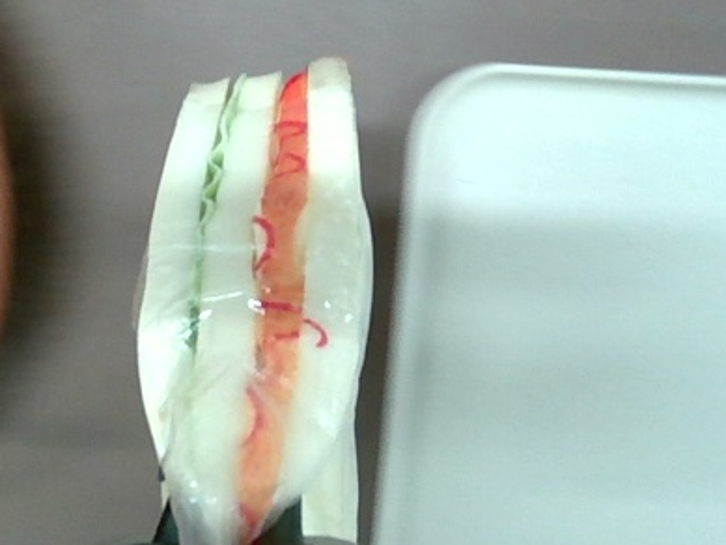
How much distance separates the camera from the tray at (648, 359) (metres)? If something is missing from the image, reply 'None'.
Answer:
0.329
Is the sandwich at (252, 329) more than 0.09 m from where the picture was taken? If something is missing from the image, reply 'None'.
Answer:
yes
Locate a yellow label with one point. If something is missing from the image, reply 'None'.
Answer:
None
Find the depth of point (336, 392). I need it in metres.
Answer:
0.143
